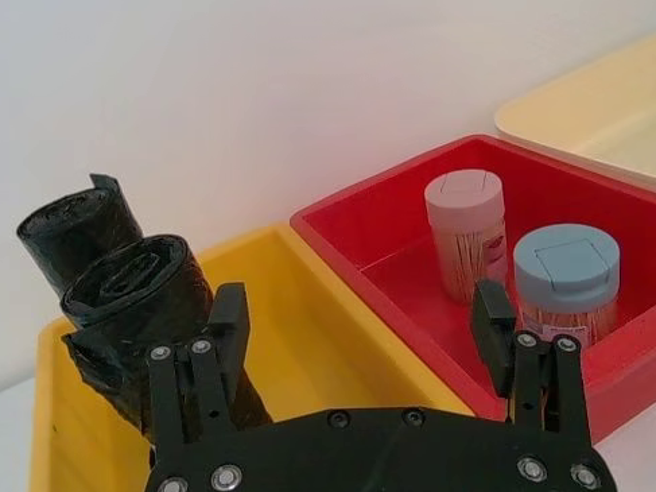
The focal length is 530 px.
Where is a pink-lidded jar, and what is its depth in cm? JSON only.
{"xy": [469, 241], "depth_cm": 36.3}
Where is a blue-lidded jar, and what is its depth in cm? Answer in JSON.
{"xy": [569, 278], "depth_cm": 25.7}
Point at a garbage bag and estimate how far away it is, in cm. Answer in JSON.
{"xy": [132, 295], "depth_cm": 17.0}
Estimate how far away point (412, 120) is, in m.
0.497
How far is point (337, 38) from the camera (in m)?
0.432
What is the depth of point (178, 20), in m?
0.368
